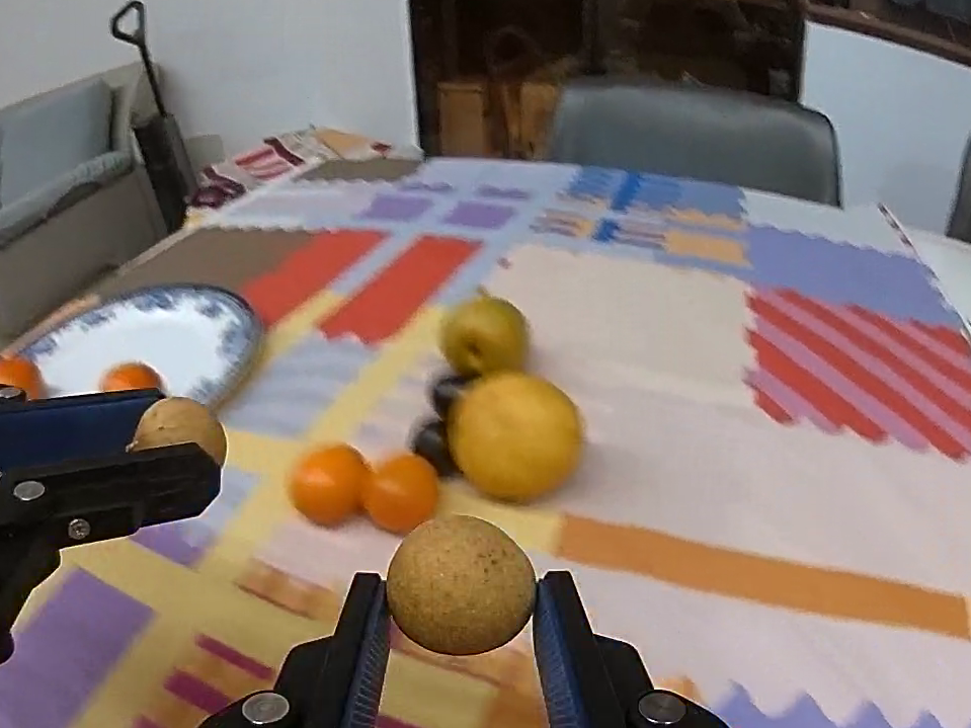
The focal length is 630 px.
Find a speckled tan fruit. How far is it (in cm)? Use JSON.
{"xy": [460, 582], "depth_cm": 11.2}
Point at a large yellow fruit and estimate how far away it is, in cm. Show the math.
Position in the image: (515, 435)
Edge pixels: (449, 437), (583, 437)
Span in pixels = 583 - 449 = 134 px
Physical span ~ 5.4 cm
Depth = focal length * physical span / span in pixels = 630 * 5.4 / 134 = 25.4 cm
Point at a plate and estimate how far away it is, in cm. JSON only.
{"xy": [195, 335], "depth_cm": 39.1}
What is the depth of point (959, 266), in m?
0.467
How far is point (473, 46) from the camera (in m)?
1.254
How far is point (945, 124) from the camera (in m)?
0.780
